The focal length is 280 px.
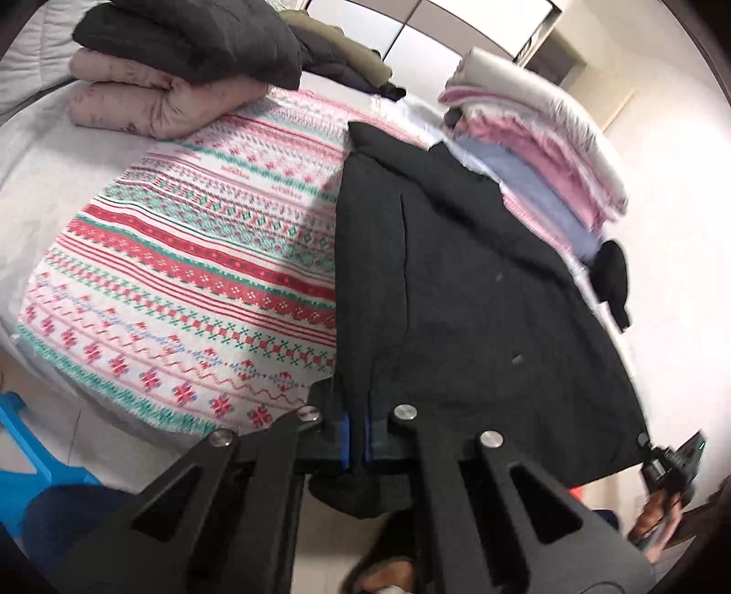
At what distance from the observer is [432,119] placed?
963 millimetres

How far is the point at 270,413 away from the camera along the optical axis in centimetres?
17.8

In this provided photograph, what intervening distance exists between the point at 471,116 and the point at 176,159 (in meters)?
0.83

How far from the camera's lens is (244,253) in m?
0.24

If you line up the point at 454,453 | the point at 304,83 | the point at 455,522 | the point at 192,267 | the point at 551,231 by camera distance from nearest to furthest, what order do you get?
the point at 455,522, the point at 454,453, the point at 192,267, the point at 304,83, the point at 551,231

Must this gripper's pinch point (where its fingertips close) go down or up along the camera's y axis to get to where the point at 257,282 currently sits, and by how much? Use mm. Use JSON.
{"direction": "up", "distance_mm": 42}

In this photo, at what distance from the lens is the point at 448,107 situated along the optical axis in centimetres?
76.3

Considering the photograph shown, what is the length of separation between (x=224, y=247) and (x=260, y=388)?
0.13m

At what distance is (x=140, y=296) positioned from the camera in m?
0.17

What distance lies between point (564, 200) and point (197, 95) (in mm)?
1118

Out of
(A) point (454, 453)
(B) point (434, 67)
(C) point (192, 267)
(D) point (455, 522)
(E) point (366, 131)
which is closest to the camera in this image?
(D) point (455, 522)

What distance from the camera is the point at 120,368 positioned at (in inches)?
5.65

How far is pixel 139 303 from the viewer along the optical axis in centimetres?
17.1

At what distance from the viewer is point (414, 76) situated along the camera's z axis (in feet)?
5.35

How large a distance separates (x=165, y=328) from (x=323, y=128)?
1.530ft

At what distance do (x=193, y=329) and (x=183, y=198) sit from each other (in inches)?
5.96

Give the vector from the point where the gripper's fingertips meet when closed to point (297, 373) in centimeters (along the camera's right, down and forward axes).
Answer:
(-4.3, 2.8, 7.4)

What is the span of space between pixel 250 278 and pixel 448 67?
88.35 inches

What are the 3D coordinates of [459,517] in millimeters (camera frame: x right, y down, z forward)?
(22, 47, 41)

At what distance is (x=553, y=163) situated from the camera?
72.2 centimetres

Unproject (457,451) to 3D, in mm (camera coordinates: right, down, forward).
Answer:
(28, 44, 65)

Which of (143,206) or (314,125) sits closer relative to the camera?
(143,206)

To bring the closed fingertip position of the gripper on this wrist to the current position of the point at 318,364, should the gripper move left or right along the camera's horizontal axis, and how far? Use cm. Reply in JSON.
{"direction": "left", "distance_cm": 2.8}

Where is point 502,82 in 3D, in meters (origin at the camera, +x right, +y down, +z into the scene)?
(0.471, -0.661, 0.615)

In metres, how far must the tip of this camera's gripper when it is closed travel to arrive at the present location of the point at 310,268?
0.16

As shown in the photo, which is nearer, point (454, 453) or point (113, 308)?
point (454, 453)

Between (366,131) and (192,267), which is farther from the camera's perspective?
(366,131)
